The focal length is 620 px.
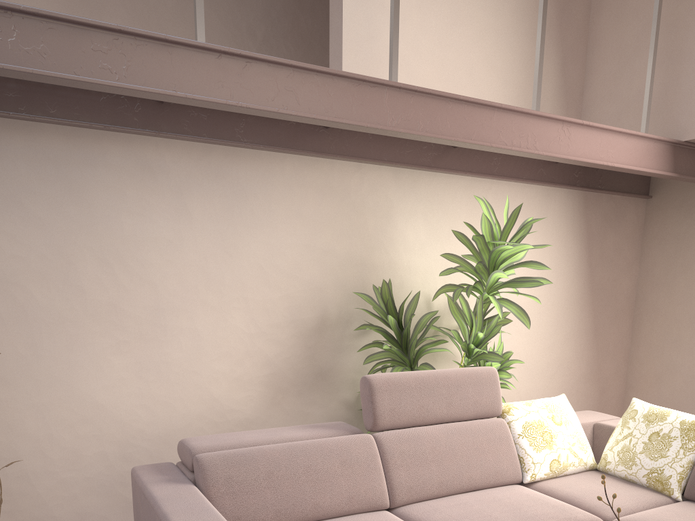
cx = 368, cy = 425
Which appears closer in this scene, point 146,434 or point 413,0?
point 146,434

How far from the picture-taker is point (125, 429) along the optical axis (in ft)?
10.4

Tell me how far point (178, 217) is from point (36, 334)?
89cm

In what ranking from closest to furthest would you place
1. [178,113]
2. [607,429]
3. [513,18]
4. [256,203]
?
[178,113] < [256,203] < [607,429] < [513,18]

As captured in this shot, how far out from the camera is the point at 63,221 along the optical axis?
2.85 meters

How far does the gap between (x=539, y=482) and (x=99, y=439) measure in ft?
7.36

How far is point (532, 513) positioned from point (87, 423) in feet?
7.18

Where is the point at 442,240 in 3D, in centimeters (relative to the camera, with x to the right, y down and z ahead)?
(47, -117, 390)

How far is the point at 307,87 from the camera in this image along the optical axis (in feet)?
8.45

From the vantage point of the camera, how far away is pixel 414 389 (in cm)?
290

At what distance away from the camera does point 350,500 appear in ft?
8.56

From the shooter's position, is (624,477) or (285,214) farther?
(285,214)

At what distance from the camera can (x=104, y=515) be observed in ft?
10.5

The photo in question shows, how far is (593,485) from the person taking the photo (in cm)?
305

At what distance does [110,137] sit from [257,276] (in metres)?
0.94

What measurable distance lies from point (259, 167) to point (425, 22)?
1.44 m

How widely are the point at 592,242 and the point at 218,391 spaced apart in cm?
299

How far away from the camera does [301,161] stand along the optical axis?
11.0 feet

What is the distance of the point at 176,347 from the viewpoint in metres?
3.22

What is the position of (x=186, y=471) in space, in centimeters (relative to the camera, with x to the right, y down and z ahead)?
(-75, 19, 253)

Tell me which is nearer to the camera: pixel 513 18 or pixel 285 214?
pixel 285 214

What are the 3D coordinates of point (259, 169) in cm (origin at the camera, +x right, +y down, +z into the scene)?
(-57, -135, 325)

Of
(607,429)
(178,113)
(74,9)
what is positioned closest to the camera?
(178,113)
